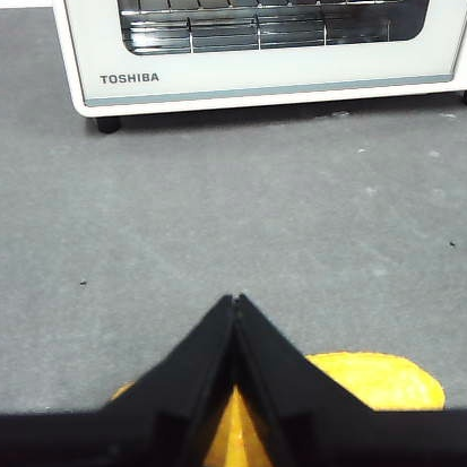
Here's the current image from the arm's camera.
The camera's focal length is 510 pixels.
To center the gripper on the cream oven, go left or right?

Right

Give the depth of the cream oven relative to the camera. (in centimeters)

37.8 centimeters

